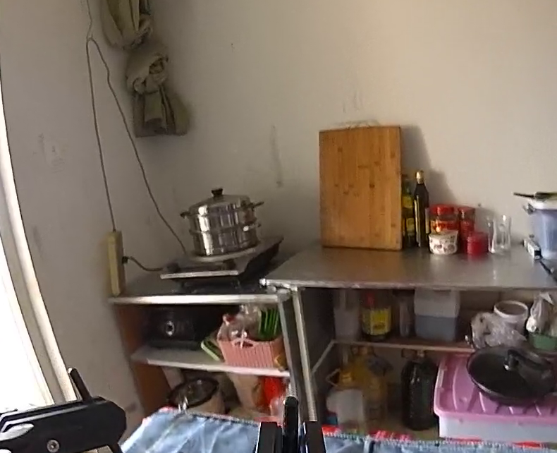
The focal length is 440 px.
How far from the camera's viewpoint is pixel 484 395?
1.11 meters

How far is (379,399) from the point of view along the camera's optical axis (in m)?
1.53

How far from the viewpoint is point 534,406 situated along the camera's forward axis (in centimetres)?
104.0

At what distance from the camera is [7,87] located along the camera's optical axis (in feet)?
3.94

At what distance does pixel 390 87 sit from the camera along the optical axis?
149.2cm

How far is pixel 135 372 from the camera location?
1617mm

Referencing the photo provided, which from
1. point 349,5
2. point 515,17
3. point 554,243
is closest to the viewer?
point 554,243

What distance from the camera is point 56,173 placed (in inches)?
53.96

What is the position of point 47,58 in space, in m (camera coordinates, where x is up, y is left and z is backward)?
(0.651, 0.809, -1.327)

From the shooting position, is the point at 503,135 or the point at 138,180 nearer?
the point at 503,135

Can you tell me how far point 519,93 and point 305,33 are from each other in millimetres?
808

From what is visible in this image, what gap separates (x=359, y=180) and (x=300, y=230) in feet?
1.07

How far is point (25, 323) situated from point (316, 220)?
3.747ft

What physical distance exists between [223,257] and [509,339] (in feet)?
3.29

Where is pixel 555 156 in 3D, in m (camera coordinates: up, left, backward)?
(0.296, -0.948, -1.288)

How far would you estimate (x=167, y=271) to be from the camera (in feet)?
4.82

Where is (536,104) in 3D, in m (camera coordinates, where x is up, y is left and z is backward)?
(0.476, -0.875, -1.286)

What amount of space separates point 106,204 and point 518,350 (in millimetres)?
1550

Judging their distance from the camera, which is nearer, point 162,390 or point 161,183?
point 162,390

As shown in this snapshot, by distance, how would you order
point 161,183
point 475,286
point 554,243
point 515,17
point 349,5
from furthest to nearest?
point 161,183, point 349,5, point 515,17, point 554,243, point 475,286

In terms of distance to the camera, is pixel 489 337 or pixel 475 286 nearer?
pixel 475 286

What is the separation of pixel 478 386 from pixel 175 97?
161.3 cm

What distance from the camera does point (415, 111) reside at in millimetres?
1472
